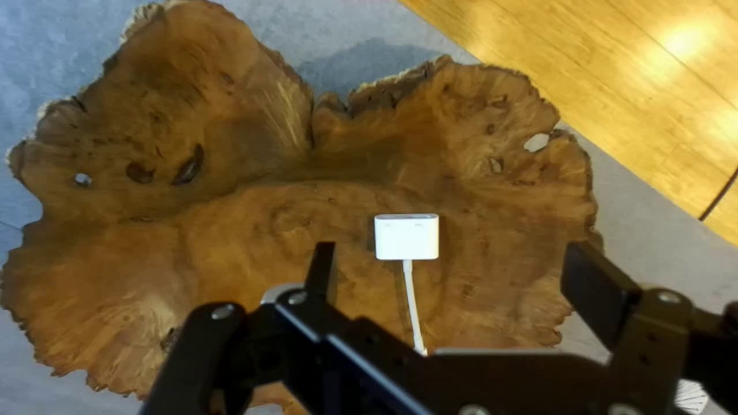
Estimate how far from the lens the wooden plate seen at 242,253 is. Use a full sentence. From where the picture was taken, the wooden plate seen at 242,253 is about 22.2 centimeters away.
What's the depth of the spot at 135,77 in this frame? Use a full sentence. Relative to the camera, the spot at 135,77 sits at a depth of 19.4 centimeters.
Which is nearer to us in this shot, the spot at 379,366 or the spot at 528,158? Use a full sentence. For the spot at 379,366 versus the spot at 528,158, closer to the camera is the spot at 379,366.
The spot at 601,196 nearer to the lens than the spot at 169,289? no
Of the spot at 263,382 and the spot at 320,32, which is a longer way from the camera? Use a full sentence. Of the spot at 263,382 and the spot at 320,32, the camera is farther from the spot at 320,32.
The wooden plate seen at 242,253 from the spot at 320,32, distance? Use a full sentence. The estimated distance from the spot at 320,32 to the wooden plate seen at 242,253 is 13.1 centimeters.
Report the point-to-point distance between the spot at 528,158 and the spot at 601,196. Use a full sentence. Between the spot at 528,158 and the spot at 601,196, the distance is 10.0 centimeters.
